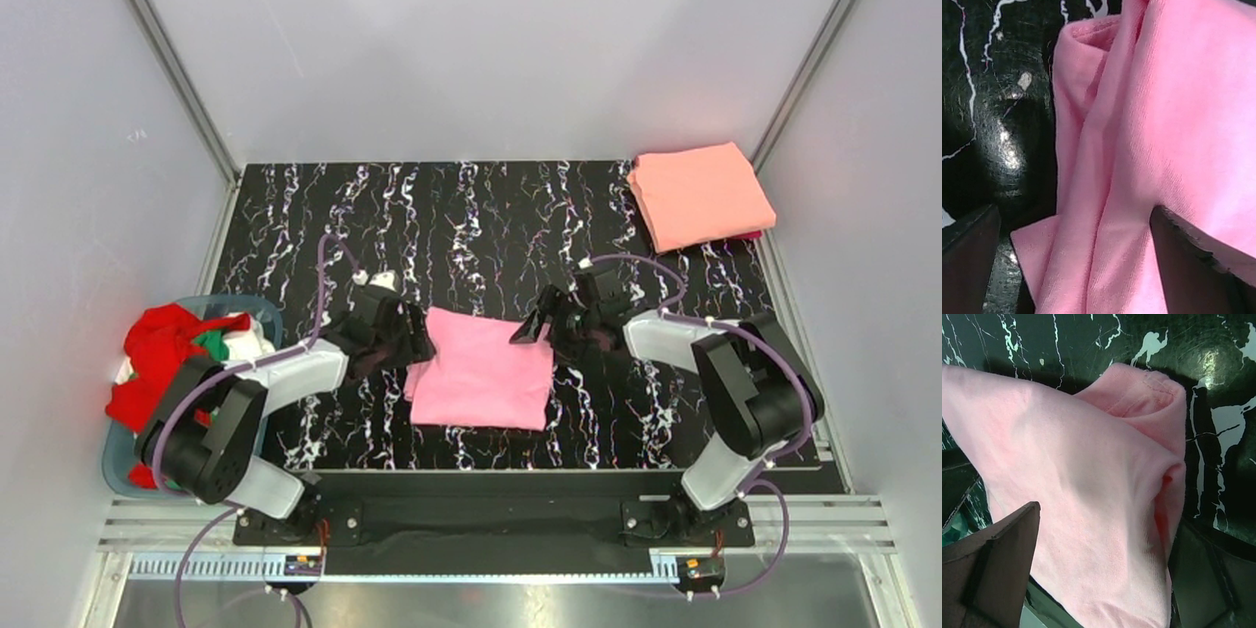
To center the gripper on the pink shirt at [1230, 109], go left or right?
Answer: right
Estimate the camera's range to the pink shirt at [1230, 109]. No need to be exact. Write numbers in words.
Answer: one hundred forty-seven millimetres
